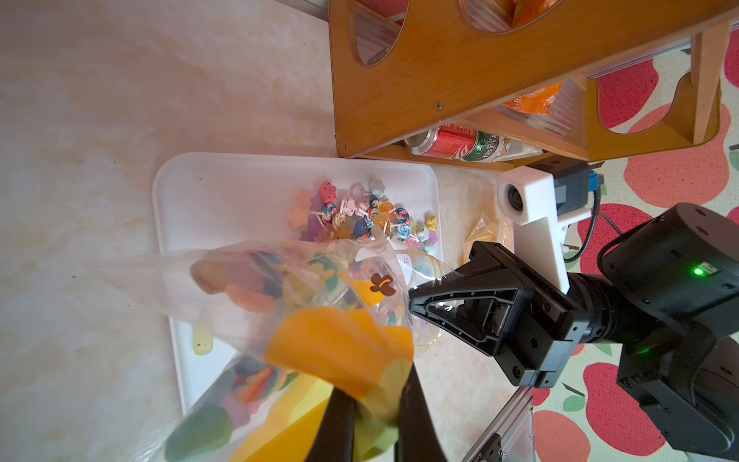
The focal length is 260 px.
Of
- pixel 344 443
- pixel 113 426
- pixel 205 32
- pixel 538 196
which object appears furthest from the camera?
pixel 205 32

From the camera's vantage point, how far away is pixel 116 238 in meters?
0.202

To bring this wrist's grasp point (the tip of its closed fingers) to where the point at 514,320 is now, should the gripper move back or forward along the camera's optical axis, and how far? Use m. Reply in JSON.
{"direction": "forward", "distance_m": 0.110}

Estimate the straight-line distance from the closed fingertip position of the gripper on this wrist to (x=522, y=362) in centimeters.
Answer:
16.2

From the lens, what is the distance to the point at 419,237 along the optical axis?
0.414m

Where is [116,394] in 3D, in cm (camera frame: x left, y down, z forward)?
(19.4, 12.3, 20.2)

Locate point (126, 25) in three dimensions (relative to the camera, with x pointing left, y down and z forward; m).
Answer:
(0.192, -0.151, 0.207)

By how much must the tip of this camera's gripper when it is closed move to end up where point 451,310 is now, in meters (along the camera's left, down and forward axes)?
(-0.076, 0.019, 0.132)

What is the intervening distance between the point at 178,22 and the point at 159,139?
3.99 inches

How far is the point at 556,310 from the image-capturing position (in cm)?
18.7

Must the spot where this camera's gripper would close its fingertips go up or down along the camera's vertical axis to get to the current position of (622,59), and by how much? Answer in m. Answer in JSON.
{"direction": "up", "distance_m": 0.131}

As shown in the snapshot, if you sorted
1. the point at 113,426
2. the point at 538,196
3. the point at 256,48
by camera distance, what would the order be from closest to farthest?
1. the point at 538,196
2. the point at 113,426
3. the point at 256,48

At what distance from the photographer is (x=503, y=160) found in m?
0.548

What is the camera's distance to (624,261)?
200 millimetres

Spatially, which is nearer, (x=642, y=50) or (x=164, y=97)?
(x=642, y=50)

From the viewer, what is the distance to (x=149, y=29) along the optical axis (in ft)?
0.710

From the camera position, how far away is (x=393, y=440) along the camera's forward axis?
0.071 metres

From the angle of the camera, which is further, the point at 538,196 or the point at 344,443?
the point at 538,196

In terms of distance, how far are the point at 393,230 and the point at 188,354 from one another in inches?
10.45

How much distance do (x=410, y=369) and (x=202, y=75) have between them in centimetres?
28.7

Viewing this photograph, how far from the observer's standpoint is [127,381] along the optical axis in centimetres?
20.6

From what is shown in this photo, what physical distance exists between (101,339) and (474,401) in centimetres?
61.0

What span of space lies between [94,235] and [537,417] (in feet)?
3.283

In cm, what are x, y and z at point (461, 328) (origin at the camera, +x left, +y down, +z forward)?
(-8.3, 8.1, 22.1)

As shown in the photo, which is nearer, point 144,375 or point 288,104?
point 144,375

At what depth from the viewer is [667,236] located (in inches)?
6.83

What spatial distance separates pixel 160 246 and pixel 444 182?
422mm
